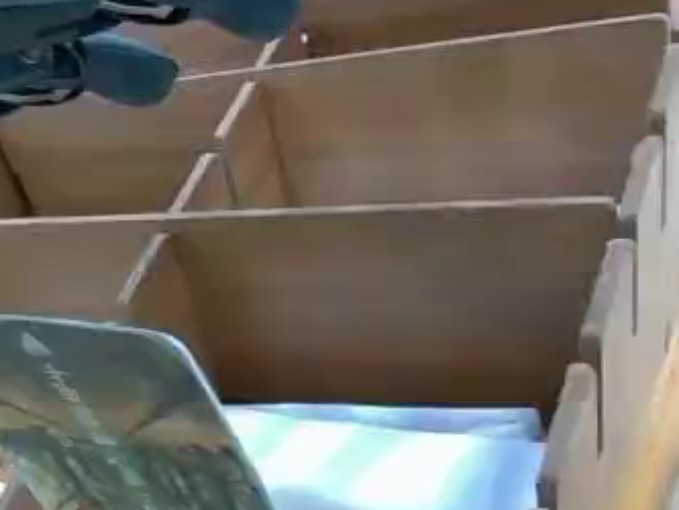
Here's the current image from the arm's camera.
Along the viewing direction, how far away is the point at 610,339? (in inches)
6
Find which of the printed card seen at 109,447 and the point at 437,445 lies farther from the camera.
point at 437,445
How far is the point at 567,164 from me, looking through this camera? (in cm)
21
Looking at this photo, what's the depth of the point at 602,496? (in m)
0.16
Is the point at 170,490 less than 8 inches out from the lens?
yes
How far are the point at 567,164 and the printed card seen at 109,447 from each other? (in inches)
5
